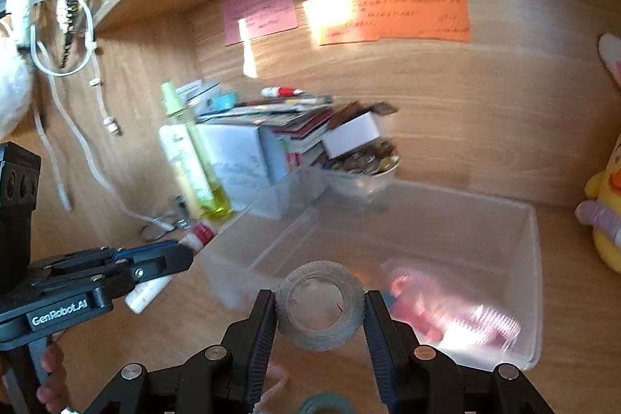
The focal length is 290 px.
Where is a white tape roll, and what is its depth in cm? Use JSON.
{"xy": [316, 340], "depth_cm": 10.9}
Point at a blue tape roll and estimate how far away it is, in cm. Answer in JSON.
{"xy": [326, 400], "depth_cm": 16.8}
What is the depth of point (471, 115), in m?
0.31
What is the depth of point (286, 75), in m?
0.40
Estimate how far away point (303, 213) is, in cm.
34.4
